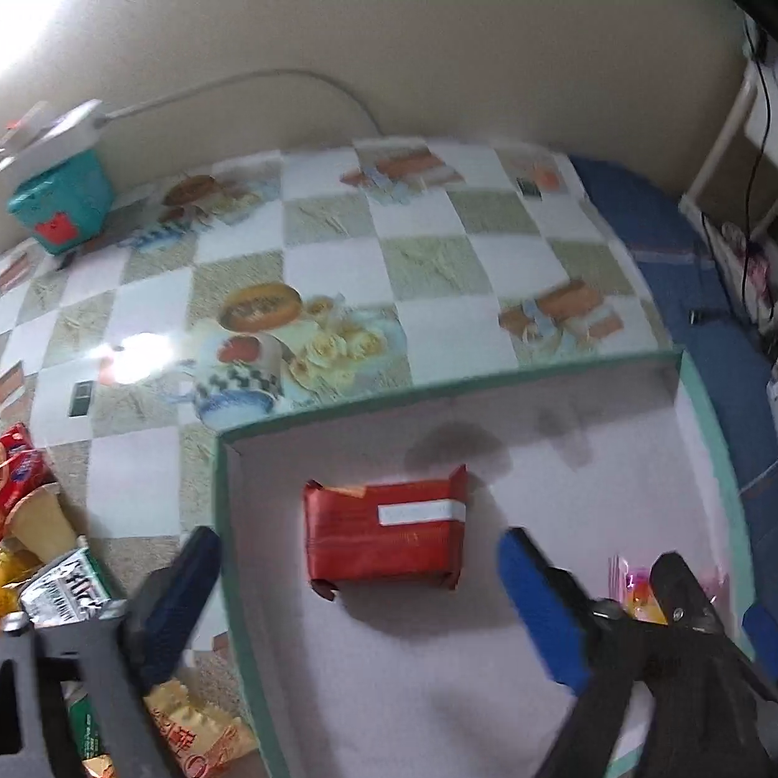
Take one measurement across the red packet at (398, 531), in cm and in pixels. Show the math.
True size ≈ 6.7 cm
Edges: (304, 540), (464, 526)
Size in the image = √((464 - 304)² + (540 - 526)²) = 161 px
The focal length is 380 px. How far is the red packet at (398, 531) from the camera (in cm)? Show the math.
Depth = focal length · true size / size in the image = 380 · 6.7 / 161 = 15.8 cm
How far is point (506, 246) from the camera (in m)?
0.24
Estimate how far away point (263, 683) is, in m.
0.14
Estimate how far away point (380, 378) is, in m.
0.21
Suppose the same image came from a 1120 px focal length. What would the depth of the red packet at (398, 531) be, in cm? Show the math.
Depth = focal length · true size / size in the image = 1120 · 6.7 / 161 = 46.6 cm
